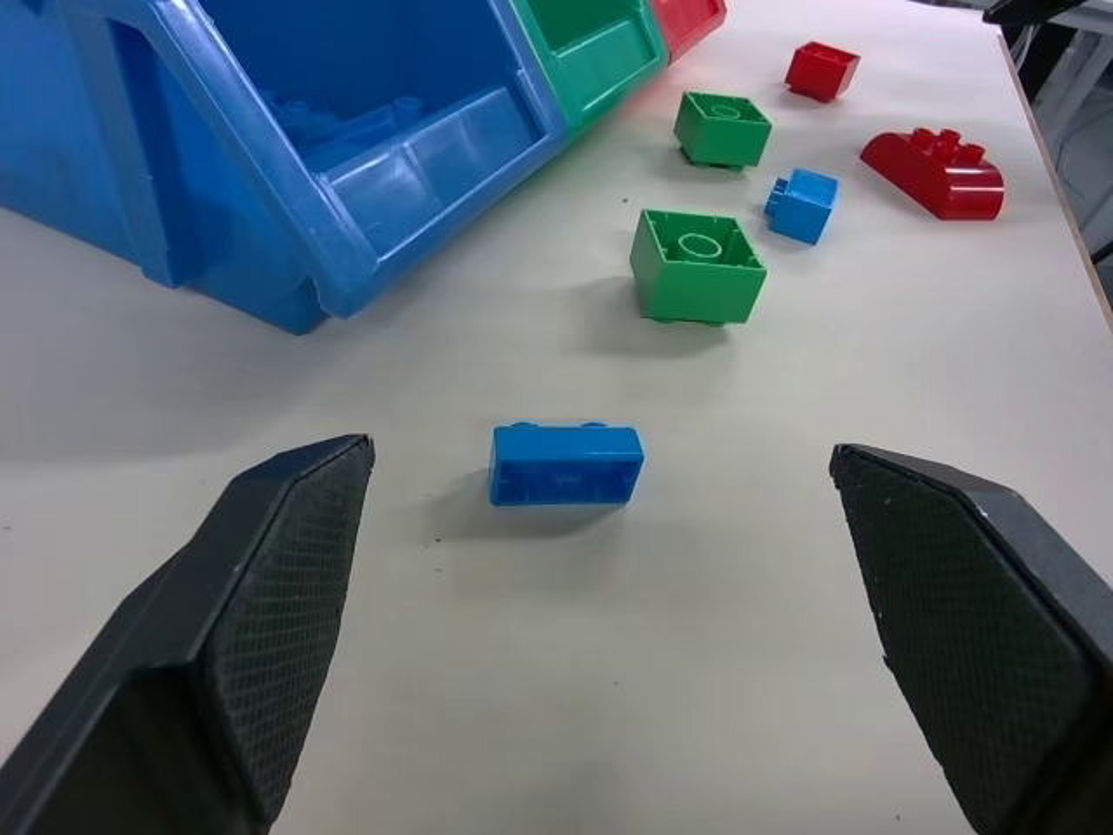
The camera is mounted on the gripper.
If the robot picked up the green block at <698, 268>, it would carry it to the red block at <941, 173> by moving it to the right in the frame.
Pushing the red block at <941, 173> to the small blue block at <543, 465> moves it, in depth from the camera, closer
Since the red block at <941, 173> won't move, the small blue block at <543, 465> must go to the right in the image to meet it.
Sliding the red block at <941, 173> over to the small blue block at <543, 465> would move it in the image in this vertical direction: down.
